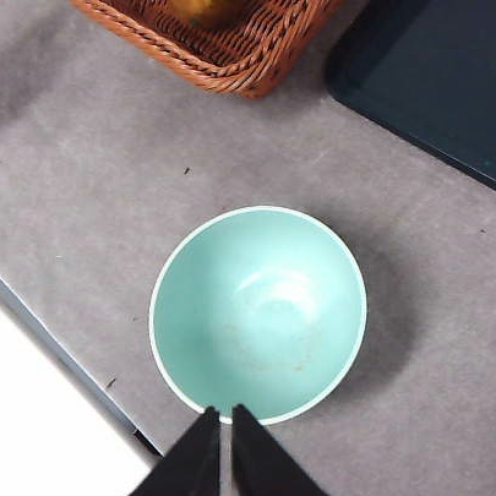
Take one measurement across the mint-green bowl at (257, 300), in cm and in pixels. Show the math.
True size ~ 11.9 cm
Opposite edges: (150, 314), (365, 314)
Size in pixels = 365 - 150 = 215 px
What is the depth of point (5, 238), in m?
0.434
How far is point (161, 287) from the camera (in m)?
0.319
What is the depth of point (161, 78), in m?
0.427
